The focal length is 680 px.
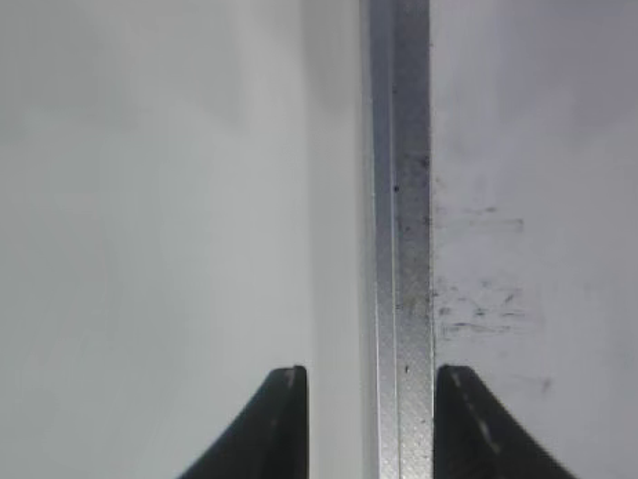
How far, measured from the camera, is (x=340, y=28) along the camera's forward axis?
18.6cm

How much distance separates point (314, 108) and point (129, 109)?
5.0 centimetres

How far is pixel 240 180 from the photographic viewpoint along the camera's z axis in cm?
19.0

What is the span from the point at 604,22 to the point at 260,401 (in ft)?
0.490

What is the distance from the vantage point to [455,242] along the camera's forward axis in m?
0.192

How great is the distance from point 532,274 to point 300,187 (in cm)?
7.2

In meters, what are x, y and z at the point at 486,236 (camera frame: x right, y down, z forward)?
(0.048, -0.001, 0.192)

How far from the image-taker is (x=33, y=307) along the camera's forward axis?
0.192 m

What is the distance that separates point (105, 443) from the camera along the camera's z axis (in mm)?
197

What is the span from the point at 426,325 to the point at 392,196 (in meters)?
0.038

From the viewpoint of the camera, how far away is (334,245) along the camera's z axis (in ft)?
0.632

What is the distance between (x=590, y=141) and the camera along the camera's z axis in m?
0.191

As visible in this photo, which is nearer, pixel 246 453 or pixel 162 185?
pixel 246 453

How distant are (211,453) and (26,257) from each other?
0.123 metres

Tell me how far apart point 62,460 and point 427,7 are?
16.2cm

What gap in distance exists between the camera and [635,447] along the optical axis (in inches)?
7.94

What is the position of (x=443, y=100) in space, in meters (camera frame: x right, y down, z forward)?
(0.035, -0.039, 0.188)

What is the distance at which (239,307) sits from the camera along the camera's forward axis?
194mm

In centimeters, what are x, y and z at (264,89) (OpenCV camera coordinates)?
(-1.5, -4.1, 18.7)

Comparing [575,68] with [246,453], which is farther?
[575,68]
